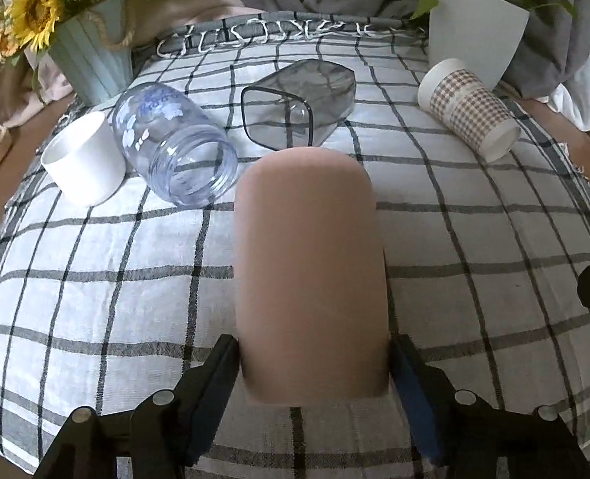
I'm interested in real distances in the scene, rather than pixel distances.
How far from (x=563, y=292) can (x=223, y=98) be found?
380 millimetres

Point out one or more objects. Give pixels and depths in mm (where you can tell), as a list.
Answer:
- checked paper cup (470,111): 216 mm
- white cup (83,164): 188 mm
- sunflower vase (93,64): 307 mm
- smoky square glass (300,103)
- white plant pot (475,38): 264 mm
- clear plastic jar (174,145)

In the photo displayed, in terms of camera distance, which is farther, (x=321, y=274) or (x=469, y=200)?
(x=469, y=200)

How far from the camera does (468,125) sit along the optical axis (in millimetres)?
224

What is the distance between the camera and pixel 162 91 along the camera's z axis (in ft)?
0.642

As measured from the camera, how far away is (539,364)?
12.8cm

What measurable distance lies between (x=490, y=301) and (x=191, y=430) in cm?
17.9

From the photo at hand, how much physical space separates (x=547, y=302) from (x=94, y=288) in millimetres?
322

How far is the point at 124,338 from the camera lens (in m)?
0.156

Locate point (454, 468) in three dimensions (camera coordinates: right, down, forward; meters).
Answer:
(0.033, 0.048, 0.042)

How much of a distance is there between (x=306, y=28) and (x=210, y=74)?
192 millimetres

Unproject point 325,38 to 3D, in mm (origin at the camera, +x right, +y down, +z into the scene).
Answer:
(45, -336, 416)

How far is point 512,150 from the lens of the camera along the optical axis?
250 mm

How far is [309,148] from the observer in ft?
0.413

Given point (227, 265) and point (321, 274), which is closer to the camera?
point (321, 274)

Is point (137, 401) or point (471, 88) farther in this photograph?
point (471, 88)

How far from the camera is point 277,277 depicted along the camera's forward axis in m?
0.104

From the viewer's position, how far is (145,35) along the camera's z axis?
39.5 centimetres
